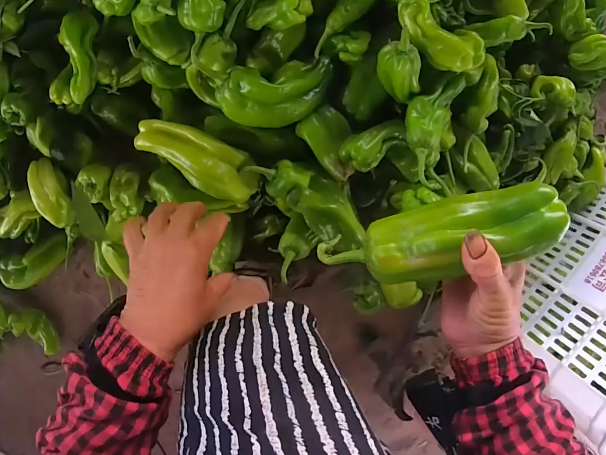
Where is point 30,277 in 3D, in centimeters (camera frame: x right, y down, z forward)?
(-39.2, 6.7, 45.1)

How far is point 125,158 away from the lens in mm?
437

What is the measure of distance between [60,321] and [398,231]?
1.778 feet

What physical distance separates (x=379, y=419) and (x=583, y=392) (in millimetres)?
421

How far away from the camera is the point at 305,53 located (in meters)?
0.389

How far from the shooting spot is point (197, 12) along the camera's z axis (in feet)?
0.996

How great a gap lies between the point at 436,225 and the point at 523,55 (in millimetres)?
399

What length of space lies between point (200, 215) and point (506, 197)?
24.8cm

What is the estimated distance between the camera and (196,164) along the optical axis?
0.362 m

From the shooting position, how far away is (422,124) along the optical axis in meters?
0.348

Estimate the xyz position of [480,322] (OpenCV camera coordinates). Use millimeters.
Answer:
(127, 70, 255)

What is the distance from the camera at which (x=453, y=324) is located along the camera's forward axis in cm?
28.7

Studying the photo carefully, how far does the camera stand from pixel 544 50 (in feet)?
1.538

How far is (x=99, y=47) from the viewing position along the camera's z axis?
338mm

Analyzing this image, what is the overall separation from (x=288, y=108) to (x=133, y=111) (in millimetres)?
213

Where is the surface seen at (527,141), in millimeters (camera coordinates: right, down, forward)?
(286, -114, 434)

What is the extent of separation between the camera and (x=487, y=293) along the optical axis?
0.243 m

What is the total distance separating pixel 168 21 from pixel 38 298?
465 millimetres
